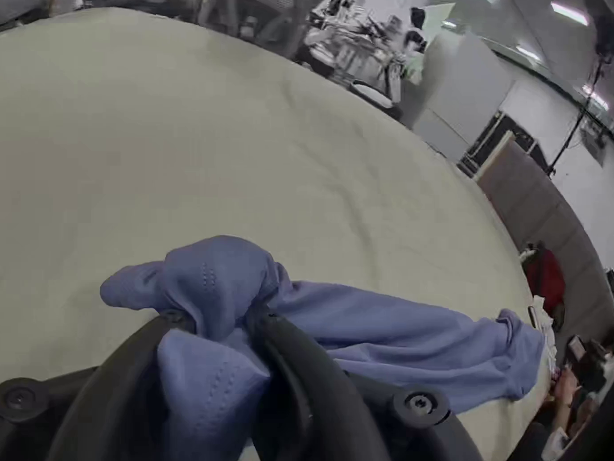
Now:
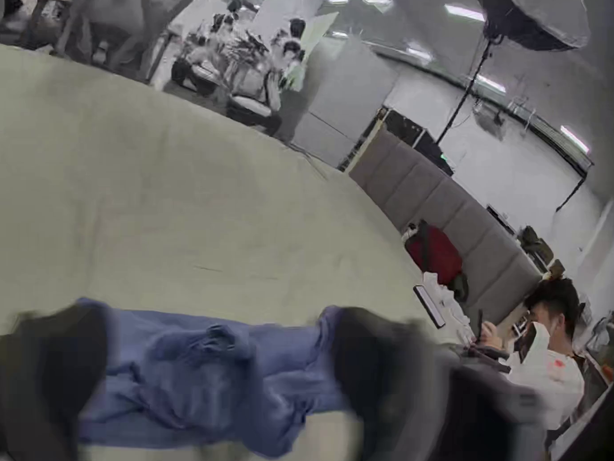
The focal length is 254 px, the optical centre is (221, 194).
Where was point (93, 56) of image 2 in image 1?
[240, 31]
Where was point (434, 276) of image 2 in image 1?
[542, 300]
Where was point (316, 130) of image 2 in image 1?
[435, 128]
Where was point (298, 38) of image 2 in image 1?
[419, 28]
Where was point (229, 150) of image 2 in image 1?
[401, 146]
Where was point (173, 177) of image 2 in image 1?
[386, 171]
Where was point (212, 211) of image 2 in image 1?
[422, 211]
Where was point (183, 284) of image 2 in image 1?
[432, 281]
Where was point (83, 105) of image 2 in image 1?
[275, 83]
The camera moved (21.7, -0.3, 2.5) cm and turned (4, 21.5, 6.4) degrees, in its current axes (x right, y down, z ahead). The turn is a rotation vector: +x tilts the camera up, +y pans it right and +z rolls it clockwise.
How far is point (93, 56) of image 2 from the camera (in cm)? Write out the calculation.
In image 1: (240, 31)
Lens distortion: too large to triangulate
Estimated depth ~ 86.1 cm
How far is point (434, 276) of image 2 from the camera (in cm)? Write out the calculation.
In image 1: (542, 300)
Lens distortion: too large to triangulate
Estimated depth ~ 66.9 cm
